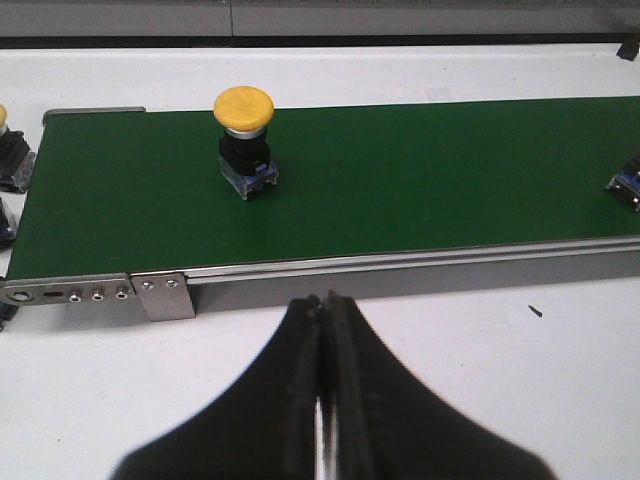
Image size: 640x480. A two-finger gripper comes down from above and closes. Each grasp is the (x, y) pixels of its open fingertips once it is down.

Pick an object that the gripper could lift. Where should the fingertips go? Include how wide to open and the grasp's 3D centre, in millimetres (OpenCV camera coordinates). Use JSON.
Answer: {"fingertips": [[200, 139], [290, 135]], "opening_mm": 59, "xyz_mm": [-50, -54, 326]}

